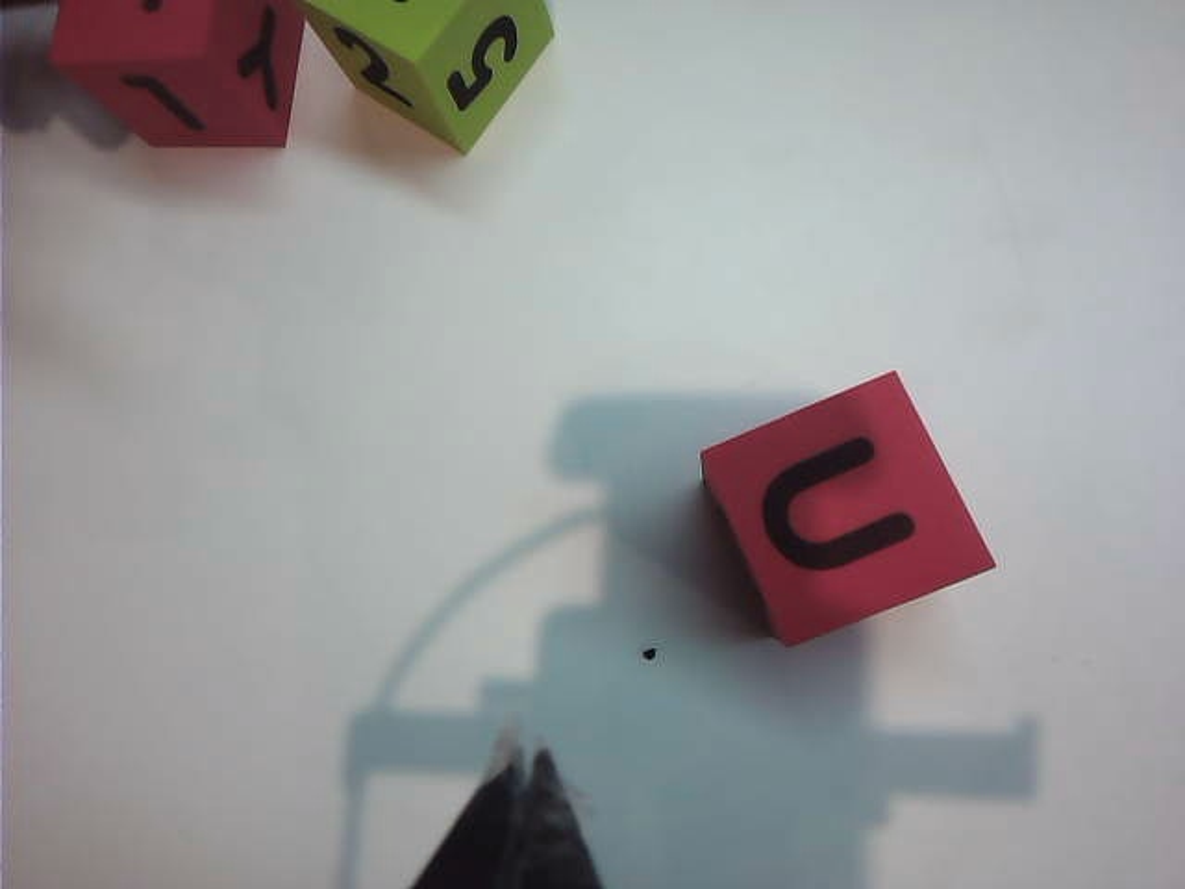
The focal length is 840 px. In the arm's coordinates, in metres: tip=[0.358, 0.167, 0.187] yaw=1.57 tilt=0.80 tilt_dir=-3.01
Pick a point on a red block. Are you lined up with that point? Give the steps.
Red block: pixel (837, 495)
Going straight down, the gripper lands at: (643, 698)
Offset right in the picture ≈ 0.050 m
Offset up in the picture ≈ 0.049 m
Picture right, in the arm's axes = (cos(yaw), sin(yaw)) = (cos(1.57), sin(1.57)) = (0.001, 1.000)
Picture up, in the arm's axes = (-sin(yaw), cos(yaw)) = (-1.000, 0.001)
Move = offset right × picture right + offset up × picture up = 0.050 × (0.001, 1.000) + 0.049 × (-1.000, 0.001) = (-0.049, 0.050) m
Target = tip + move = (0.358, 0.167) + (-0.049, 0.050) = (0.309, 0.217) m
Distance to move = √((-0.049)² + 0.050²) = 0.070 m
Lined up (within 0.02 m)? 0.070 ≥ 0.02, so no
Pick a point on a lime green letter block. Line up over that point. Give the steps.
Lime green letter block: pixel (441, 63)
Going straight down, the gripper lands at: (643, 698)
Offset right in the picture ≈ -0.055 m
Offset up in the picture ≈ 0.175 m
Picture right, in the arm's axes = (cos(yaw), sin(yaw)) = (cos(1.57), sin(1.57)) = (0.001, 1.000)
Picture up, in the arm's axes = (-sin(yaw), cos(yaw)) = (-1.000, 0.001)
Move = offset right × picture right + offset up × picture up = -0.055 × (0.001, 1.000) + 0.175 × (-1.000, 0.001) = (-0.175, -0.055) m
Target = tip + move = (0.358, 0.167) + (-0.175, -0.055) = (0.183, 0.112) m
Distance to move = √((-0.175)² + (-0.055)²) = 0.183 m
Already lined up (within 0.02 m)? 0.183 ≥ 0.02, so no
